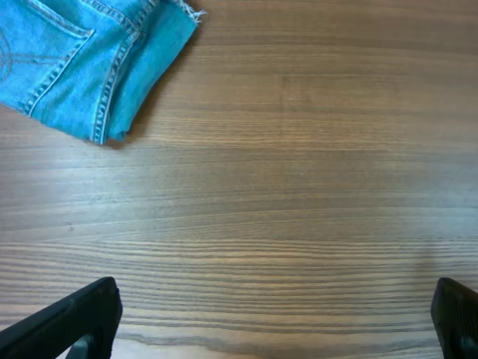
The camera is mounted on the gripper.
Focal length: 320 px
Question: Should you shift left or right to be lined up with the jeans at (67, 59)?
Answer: left

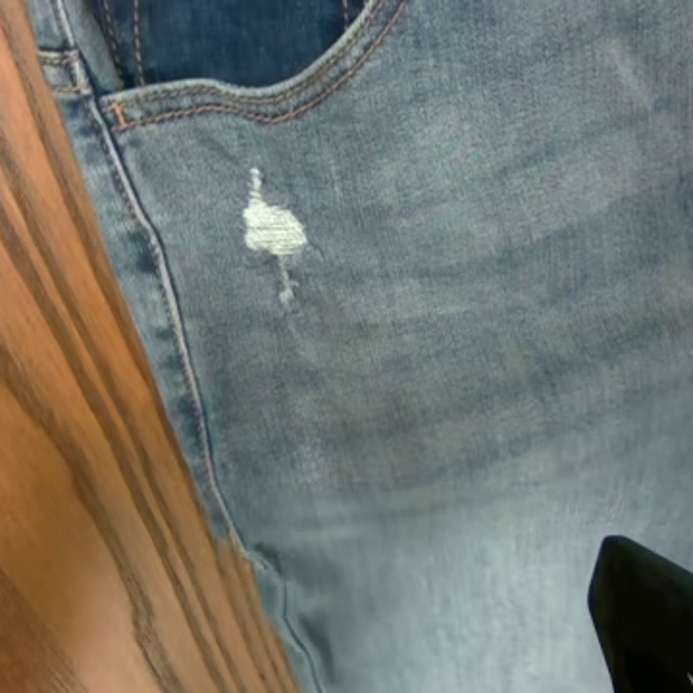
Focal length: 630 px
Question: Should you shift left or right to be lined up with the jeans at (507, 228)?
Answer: right

